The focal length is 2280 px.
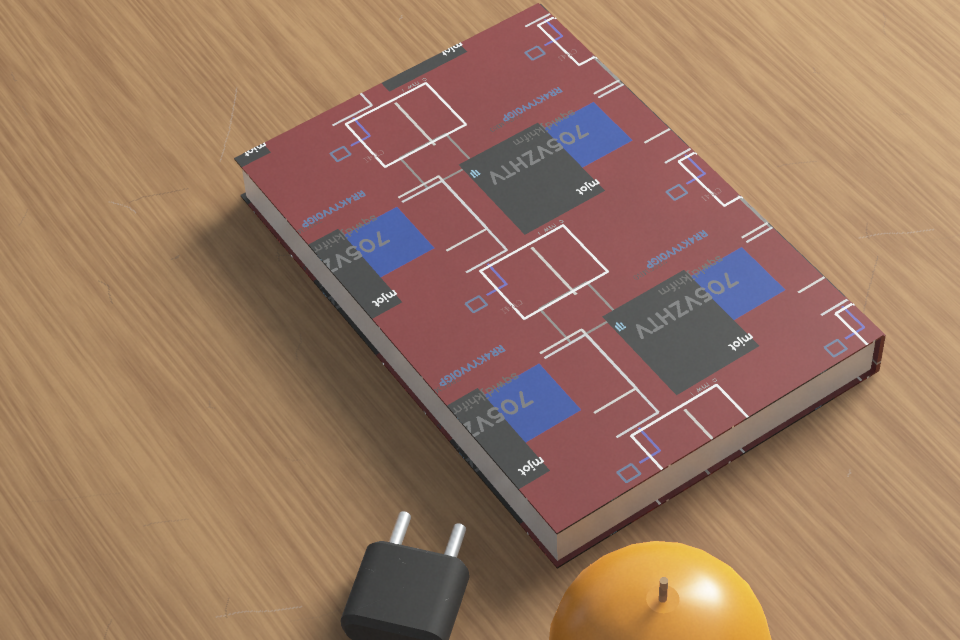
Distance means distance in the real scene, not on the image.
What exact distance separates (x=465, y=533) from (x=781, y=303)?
0.137 meters

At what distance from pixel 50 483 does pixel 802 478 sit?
0.839 feet

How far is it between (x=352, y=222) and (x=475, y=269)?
50 mm

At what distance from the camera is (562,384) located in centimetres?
77.1

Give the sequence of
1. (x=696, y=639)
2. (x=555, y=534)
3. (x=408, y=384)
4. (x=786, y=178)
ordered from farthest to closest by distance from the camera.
(x=786, y=178) → (x=408, y=384) → (x=555, y=534) → (x=696, y=639)

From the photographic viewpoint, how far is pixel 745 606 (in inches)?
26.70

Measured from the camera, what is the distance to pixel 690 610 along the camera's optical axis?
0.668m

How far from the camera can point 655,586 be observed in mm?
673

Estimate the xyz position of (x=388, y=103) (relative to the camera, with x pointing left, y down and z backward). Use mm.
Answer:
(34, -81, -856)

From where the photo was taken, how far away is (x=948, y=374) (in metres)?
0.796

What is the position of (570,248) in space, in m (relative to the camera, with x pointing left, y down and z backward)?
(-0.032, -0.025, -0.809)

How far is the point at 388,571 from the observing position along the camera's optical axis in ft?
2.409

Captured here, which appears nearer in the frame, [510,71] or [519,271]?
[519,271]

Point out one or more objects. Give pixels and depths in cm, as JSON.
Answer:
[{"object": "plug", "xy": [406, 589], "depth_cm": 73.0}]

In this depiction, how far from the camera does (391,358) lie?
800mm

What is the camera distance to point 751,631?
67.5 centimetres

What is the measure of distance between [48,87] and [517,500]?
27.5 cm

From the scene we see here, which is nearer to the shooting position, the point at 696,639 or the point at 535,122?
the point at 696,639
